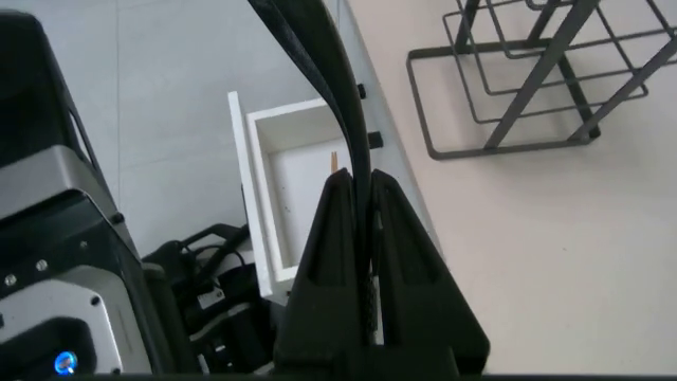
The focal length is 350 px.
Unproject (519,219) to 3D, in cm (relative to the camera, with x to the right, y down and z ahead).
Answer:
(15.2, 2.2, 27.9)

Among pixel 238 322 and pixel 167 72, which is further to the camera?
pixel 167 72

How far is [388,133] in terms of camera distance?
39.1cm

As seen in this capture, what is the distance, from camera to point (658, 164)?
29.6 cm

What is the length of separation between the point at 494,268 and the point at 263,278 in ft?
1.13

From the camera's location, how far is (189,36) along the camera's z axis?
1.40 meters

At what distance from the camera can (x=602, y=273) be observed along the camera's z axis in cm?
26.3

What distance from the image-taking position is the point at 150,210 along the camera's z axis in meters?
1.17

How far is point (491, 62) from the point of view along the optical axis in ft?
1.09

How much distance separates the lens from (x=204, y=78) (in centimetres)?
131.7

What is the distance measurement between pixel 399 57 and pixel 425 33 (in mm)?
43

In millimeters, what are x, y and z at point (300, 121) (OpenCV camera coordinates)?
(-68, -143, 689)

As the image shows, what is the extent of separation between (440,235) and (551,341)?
0.11 meters

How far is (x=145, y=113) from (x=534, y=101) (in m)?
1.37

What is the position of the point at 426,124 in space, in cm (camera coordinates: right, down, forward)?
(8.3, -6.1, 30.7)

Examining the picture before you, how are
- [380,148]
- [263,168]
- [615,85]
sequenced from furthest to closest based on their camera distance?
1. [263,168]
2. [380,148]
3. [615,85]

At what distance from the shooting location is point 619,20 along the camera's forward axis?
350 millimetres

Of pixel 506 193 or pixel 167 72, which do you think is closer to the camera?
pixel 506 193

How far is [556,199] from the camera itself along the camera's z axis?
0.935 ft

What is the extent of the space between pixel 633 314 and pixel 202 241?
0.85 m

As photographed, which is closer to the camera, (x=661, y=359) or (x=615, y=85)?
(x=661, y=359)

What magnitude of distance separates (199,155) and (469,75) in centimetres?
107.4

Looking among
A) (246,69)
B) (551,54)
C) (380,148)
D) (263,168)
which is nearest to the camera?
(551,54)
